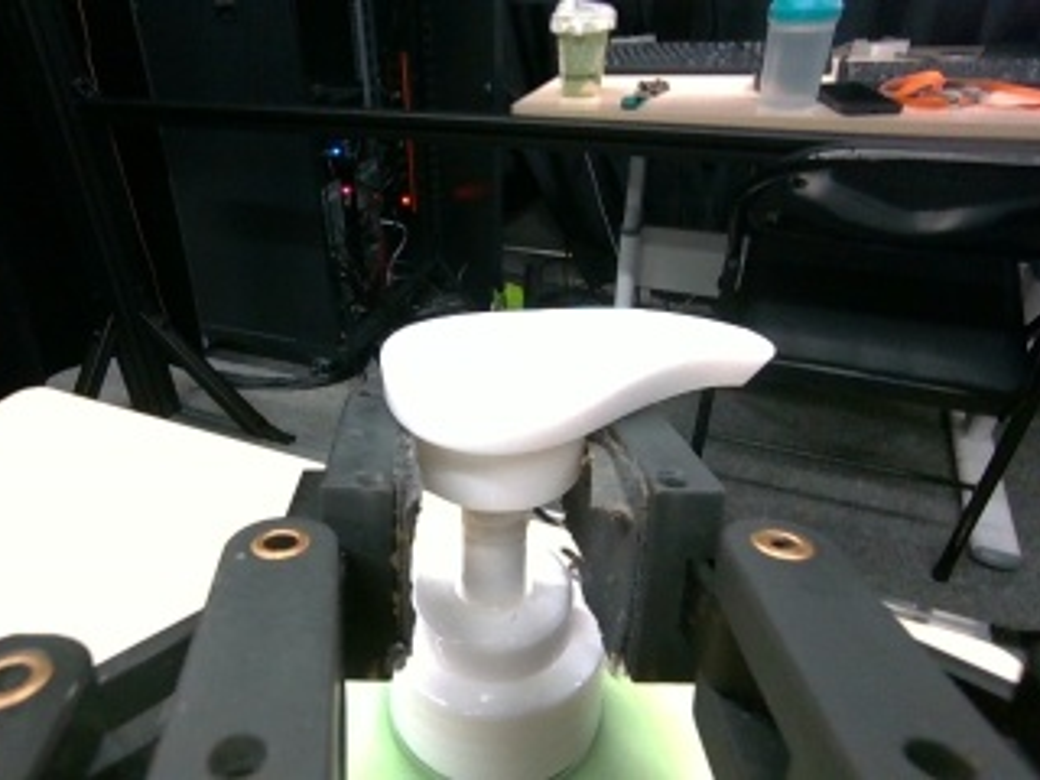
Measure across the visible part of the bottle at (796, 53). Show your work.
True size ≈ 8.1 cm
Endpoints: (766, 49), (828, 58)
Size in pixels = √((828 − 766)² + (58 − 49)²) = 63 px
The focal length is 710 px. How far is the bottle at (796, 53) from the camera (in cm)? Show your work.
Distance from the camera = focal length × true size ÷ size in pixels = 710 × 8.1 ÷ 63 = 91.3 cm
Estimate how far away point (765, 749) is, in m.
0.065
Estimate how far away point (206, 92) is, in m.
1.508
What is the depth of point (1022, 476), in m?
1.387
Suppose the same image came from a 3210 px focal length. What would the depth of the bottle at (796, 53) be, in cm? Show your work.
Distance from the camera = focal length × true size ÷ size in pixels = 3210 × 8.1 ÷ 63 = 412.7 cm
